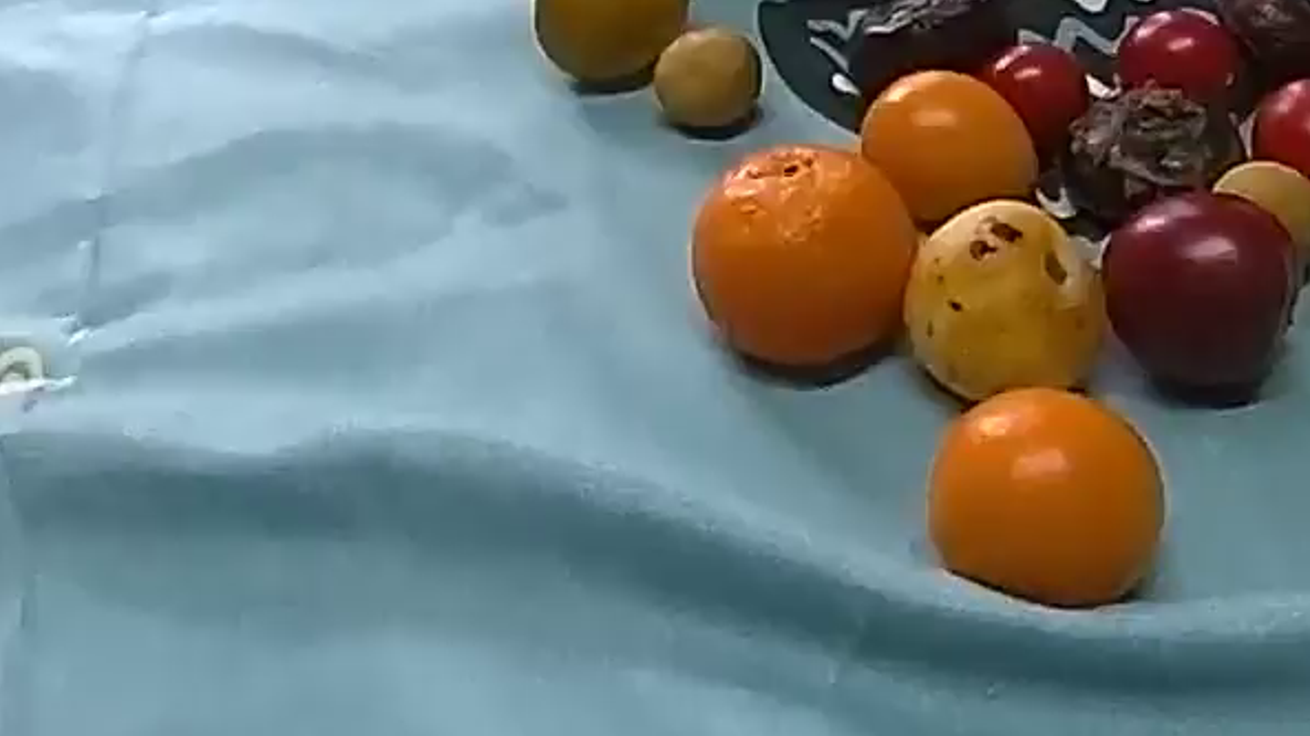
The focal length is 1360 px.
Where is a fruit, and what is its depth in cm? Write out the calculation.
Pixel: (1043, 487)
Opposite edges: (932, 468), (1162, 521)
Span in pixels = sqrt((1162 - 932)**2 + (521 - 468)**2) = 236 px
True span ~ 3.9 cm
Depth = focal length * true span / span in pixels = 1360 * 3.9 / 236 = 22.5 cm
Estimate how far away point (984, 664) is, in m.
0.212
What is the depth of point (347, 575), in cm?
24.4
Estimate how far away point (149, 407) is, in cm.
27.8
